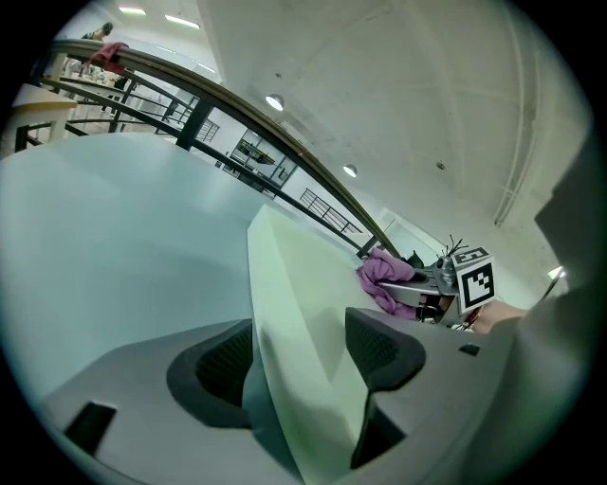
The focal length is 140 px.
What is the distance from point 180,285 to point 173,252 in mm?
40

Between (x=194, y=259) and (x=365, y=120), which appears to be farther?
(x=365, y=120)

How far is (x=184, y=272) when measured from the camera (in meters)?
0.109

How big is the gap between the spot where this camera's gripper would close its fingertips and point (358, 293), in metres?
0.112

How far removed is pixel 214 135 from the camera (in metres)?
4.295

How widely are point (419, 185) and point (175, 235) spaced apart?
4582 mm

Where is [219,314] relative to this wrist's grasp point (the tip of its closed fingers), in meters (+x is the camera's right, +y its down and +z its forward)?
(-0.079, 0.009, -0.004)

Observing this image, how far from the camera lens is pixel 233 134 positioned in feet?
15.230

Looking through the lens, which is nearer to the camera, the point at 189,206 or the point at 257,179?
the point at 189,206

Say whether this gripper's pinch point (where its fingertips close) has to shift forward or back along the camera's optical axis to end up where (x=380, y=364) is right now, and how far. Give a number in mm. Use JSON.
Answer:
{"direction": "back", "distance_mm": 44}

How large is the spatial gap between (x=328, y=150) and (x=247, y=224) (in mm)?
5571

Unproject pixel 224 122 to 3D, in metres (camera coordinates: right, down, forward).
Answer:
(-2.987, -4.608, 4.145)

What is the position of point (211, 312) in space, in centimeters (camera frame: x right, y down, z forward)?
(-7.6, 5.9, 10.2)

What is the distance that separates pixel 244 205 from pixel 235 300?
10.56 inches

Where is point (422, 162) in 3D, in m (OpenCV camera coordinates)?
(2.722, -1.819, 2.437)

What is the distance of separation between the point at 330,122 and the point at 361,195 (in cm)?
287.5

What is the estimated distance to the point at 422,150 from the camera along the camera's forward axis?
2.190 meters

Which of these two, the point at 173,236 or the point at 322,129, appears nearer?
the point at 173,236

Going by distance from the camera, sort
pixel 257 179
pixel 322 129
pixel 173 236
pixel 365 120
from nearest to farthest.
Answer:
pixel 173 236, pixel 257 179, pixel 365 120, pixel 322 129

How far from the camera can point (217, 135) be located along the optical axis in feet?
14.289

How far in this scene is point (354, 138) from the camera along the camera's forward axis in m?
3.361

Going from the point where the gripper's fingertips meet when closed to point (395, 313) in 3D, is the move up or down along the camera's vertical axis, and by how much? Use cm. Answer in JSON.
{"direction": "down", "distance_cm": 6.7}

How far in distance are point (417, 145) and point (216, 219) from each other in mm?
3817

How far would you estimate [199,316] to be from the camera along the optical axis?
92 millimetres

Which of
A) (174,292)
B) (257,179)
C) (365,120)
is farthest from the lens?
(365,120)

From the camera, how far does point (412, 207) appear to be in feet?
12.525

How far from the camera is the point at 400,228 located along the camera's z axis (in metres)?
4.764
